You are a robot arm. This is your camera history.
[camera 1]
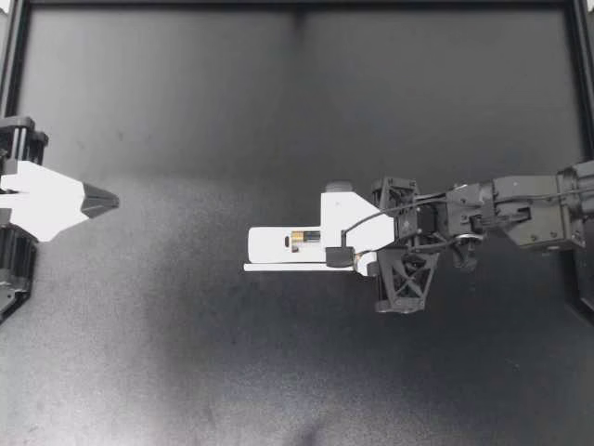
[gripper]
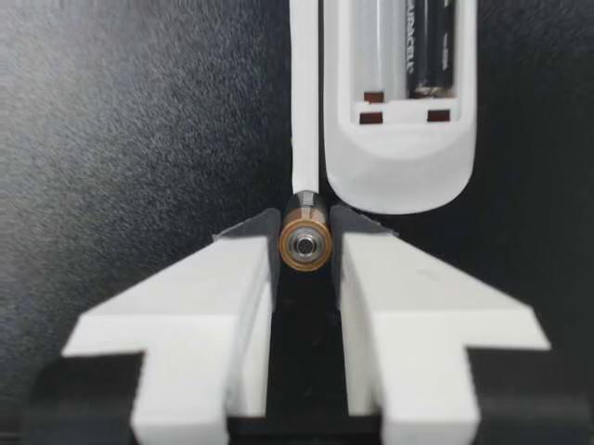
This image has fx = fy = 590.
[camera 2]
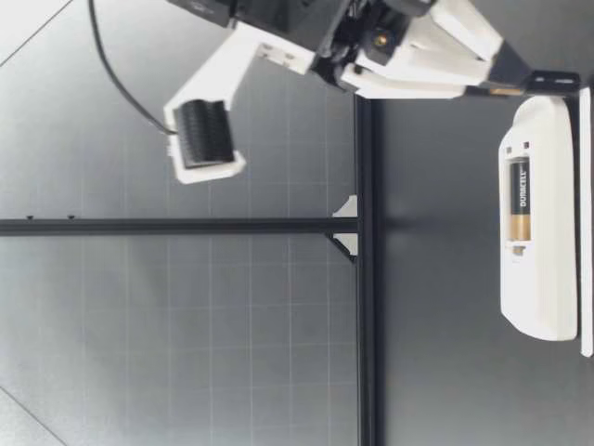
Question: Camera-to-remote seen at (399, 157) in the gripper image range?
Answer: 17.7 centimeters

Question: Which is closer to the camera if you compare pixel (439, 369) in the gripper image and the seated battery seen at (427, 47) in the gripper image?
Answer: pixel (439, 369) in the gripper image

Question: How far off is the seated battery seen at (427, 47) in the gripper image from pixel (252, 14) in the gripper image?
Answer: 5.9 centimeters

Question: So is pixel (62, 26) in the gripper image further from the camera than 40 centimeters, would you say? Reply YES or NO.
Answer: NO

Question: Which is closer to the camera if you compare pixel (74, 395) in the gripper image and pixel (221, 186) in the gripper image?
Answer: pixel (74, 395) in the gripper image

